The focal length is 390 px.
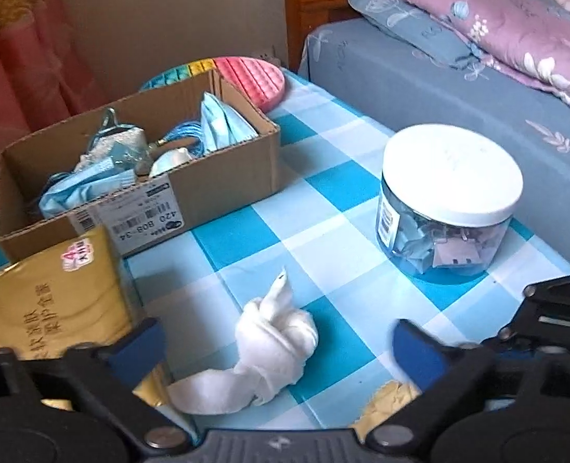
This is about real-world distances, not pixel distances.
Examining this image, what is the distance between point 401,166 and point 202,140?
0.624 feet

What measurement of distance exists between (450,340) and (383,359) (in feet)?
0.153

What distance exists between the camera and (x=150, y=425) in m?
0.061

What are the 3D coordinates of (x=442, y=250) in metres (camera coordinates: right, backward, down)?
(0.105, -0.245, 0.013)

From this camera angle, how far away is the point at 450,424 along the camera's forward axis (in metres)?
0.064

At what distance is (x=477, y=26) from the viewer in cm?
76.0

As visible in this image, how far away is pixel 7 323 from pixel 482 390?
22.6cm

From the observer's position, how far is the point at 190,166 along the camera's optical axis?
266mm

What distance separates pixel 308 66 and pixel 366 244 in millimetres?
936

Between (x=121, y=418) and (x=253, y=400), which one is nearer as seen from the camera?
(x=121, y=418)

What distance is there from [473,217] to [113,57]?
1090mm

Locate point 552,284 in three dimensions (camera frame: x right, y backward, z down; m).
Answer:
(0.143, -0.169, 0.028)

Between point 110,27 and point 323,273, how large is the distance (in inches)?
40.14

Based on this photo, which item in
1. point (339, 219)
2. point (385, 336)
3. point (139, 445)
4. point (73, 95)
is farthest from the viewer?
point (73, 95)

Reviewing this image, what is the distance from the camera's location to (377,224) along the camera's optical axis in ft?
0.944

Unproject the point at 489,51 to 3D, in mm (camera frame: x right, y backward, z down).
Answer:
(500, -778, -439)

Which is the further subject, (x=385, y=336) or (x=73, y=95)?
(x=73, y=95)

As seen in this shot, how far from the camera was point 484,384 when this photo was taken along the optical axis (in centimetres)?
7.9

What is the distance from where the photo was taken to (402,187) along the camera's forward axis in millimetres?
232

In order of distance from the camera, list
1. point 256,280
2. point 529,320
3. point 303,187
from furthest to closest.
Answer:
point 303,187 > point 256,280 > point 529,320

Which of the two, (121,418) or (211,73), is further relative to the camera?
(211,73)

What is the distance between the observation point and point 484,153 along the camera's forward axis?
0.246 m

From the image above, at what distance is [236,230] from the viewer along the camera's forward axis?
0.304 m
